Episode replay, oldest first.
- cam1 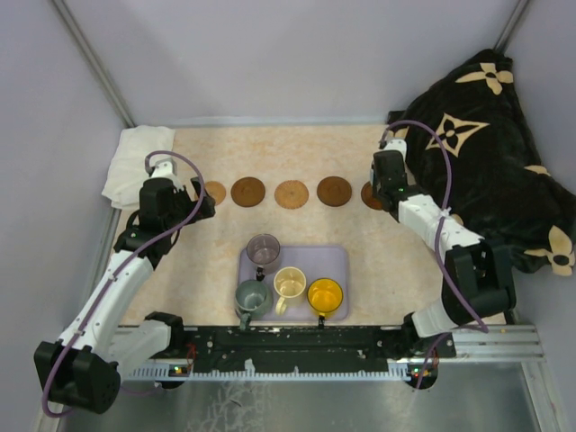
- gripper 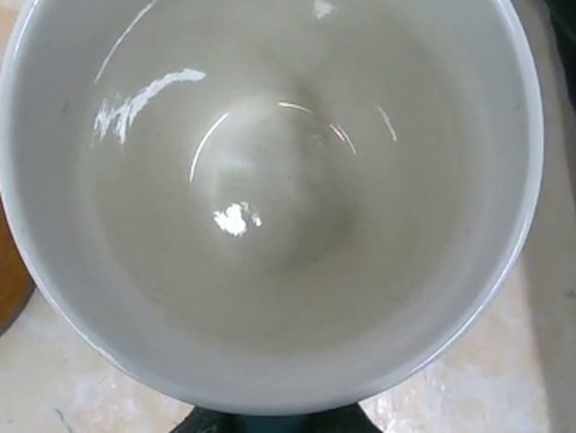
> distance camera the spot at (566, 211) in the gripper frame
0.27 m or so.
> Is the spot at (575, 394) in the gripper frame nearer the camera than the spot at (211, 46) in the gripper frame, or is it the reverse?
The spot at (211, 46) in the gripper frame is closer.
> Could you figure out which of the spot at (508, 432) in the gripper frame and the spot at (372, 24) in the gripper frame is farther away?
The spot at (508, 432) in the gripper frame lies farther out.
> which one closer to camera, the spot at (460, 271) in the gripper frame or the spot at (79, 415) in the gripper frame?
The nearer one is the spot at (460, 271) in the gripper frame.
